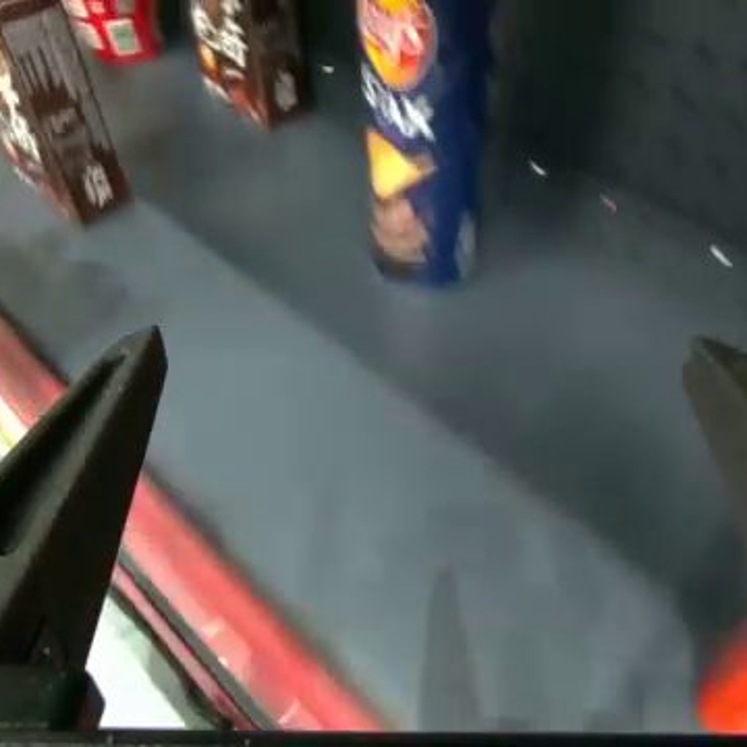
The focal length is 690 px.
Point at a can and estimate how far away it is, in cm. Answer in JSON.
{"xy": [422, 34], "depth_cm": 30.0}
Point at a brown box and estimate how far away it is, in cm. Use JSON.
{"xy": [247, 40], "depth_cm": 49.6}
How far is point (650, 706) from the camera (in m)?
0.29
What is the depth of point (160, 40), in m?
0.63
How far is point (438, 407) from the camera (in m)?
0.38
